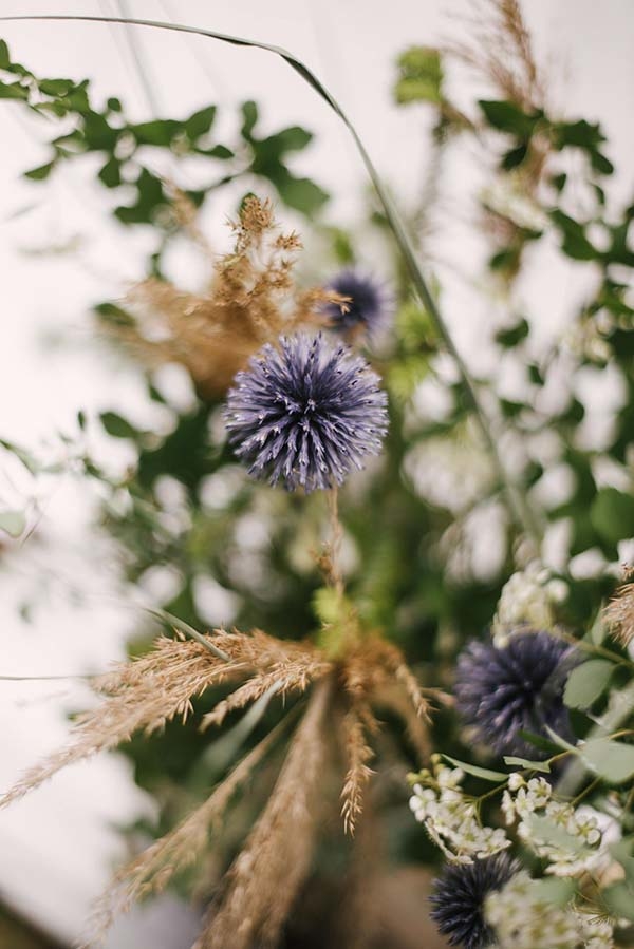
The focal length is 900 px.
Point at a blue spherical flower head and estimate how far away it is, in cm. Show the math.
Location: (305, 413)
Edge pixels: (227, 428), (386, 398)
Span in pixels = √((386 − 227)² + (428 − 398)²) = 162 px
True span ≈ 4.2 cm
Depth = focal length × true span ÷ span in pixels = 900 × 4.2 ÷ 162 = 23.3 cm
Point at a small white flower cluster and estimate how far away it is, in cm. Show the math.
Location: (452, 816)
Edge pixels: (421, 772), (483, 856)
Span in pixels = √((483 − 421)² + (856 − 772)²) = 104 px
True span ≈ 2.7 cm
Depth = focal length × true span ÷ span in pixels = 900 × 2.7 ÷ 104 = 23.4 cm
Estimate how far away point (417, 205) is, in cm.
35.2
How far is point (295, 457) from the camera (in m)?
0.236
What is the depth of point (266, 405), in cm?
23.6
